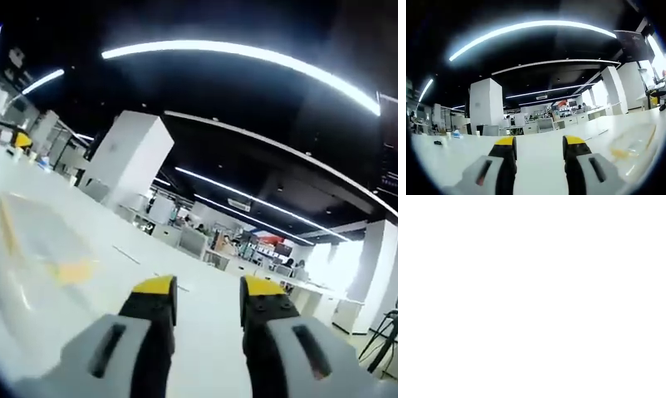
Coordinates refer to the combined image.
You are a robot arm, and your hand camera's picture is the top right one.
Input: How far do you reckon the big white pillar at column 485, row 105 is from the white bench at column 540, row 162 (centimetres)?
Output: 285.5
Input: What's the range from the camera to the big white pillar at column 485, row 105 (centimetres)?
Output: 250.7
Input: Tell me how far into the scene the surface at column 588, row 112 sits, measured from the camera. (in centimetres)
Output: 300.8
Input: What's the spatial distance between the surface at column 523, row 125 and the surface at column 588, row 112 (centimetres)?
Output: 253.8
